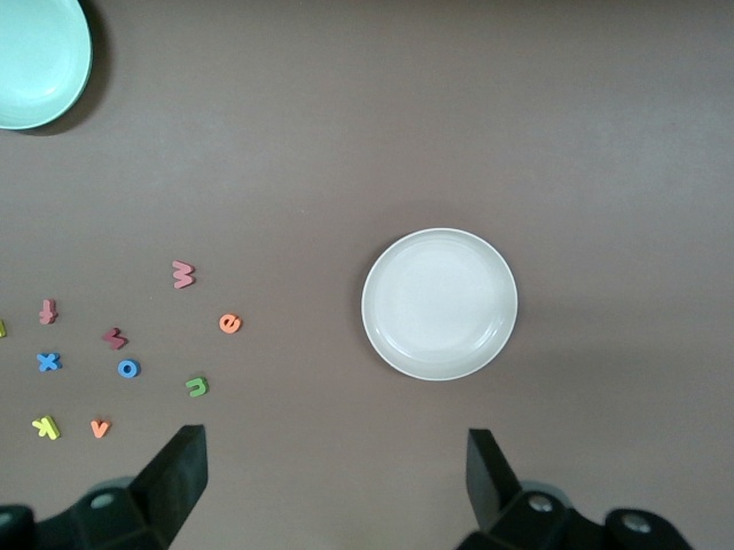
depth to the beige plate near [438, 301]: 58.3 centimetres
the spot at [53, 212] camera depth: 57.1 centimetres
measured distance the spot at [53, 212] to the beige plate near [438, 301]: 51.5 centimetres
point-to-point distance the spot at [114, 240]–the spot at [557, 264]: 58.1 centimetres
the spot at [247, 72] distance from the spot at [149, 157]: 16.4 centimetres
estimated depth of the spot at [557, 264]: 57.9 centimetres
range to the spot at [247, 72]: 54.4 centimetres
